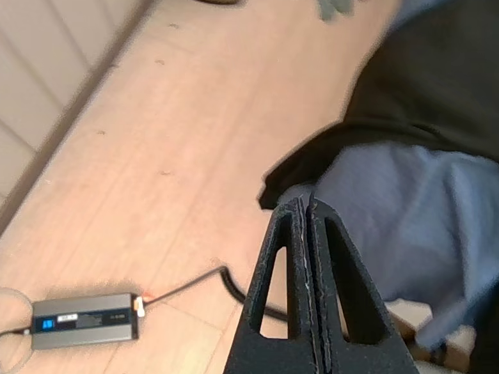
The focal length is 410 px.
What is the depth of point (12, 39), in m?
0.816
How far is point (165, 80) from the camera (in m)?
1.128
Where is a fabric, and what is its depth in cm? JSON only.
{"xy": [418, 199], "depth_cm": 41.4}
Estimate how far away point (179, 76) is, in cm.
113.3
